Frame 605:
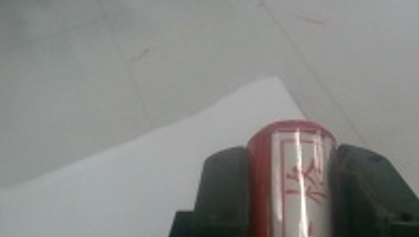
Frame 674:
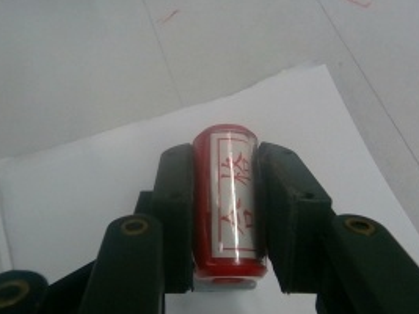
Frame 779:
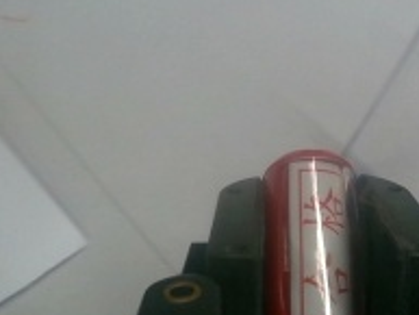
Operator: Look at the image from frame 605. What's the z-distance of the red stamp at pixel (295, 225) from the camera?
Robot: 9cm
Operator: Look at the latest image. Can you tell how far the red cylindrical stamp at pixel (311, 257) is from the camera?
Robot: 8cm
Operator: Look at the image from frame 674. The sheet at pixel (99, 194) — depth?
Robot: 14cm
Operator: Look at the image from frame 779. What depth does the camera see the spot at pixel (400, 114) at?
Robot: 22cm
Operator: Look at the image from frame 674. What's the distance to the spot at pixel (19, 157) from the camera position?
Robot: 14cm
